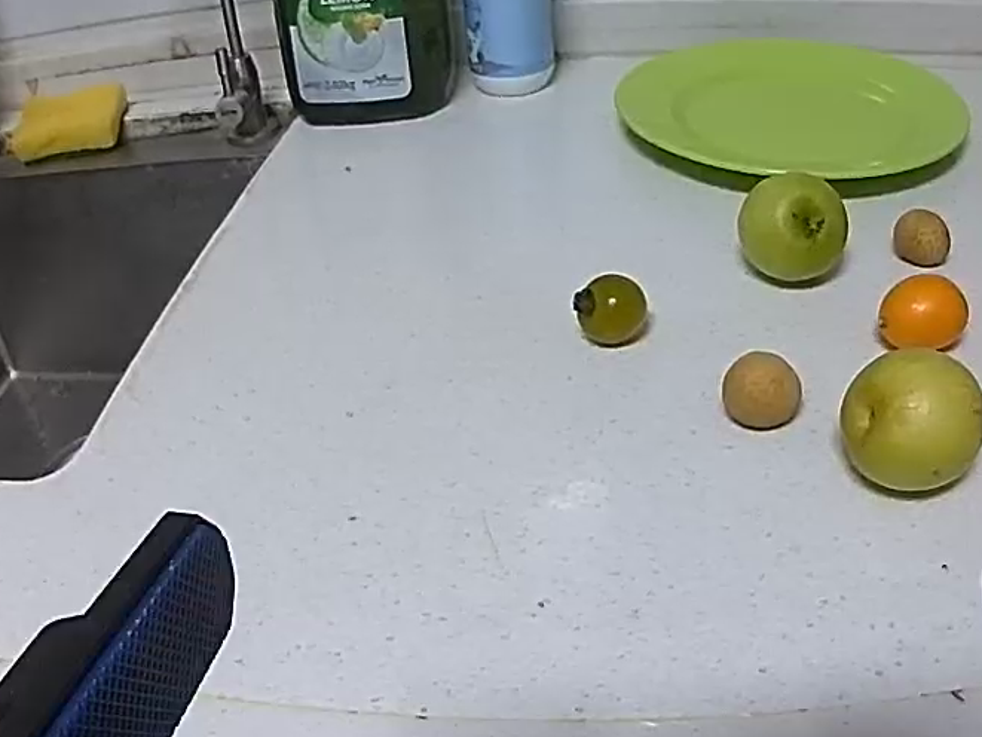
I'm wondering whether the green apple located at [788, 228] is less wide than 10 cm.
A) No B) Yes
B
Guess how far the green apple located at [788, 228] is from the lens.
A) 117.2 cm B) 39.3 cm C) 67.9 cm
B
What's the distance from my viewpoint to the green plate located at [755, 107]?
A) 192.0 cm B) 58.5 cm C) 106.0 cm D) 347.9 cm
B
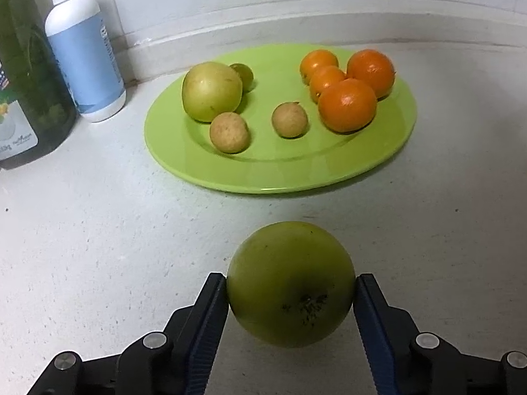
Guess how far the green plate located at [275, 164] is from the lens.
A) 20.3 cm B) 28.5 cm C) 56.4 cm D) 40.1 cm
A
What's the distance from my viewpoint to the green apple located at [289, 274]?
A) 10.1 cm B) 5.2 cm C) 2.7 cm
A
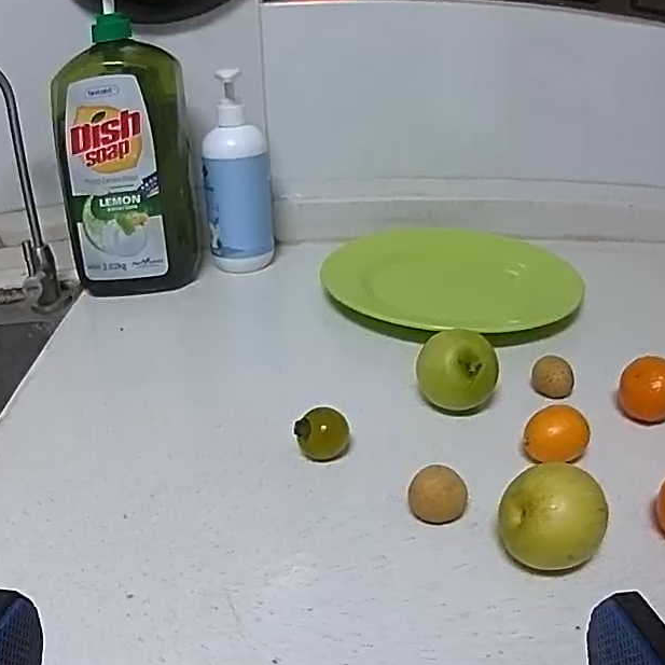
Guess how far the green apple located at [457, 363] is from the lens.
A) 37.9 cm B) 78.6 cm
A
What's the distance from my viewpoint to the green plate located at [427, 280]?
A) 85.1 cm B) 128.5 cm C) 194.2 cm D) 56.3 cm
D
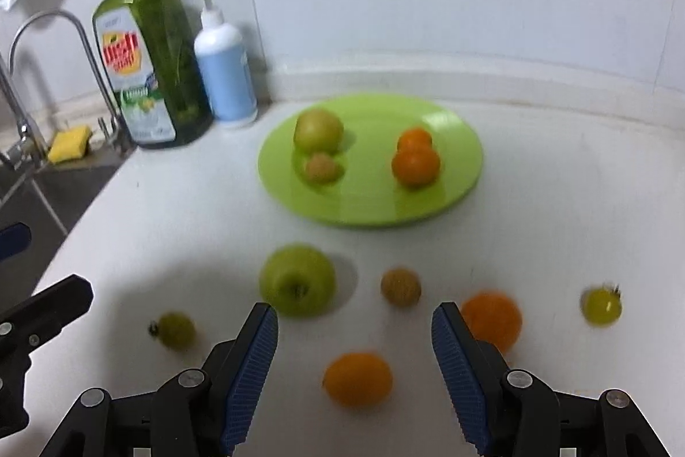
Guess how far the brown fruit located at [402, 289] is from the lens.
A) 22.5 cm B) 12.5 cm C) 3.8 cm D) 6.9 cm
A
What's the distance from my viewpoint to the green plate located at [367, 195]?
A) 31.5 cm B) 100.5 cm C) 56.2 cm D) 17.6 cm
A
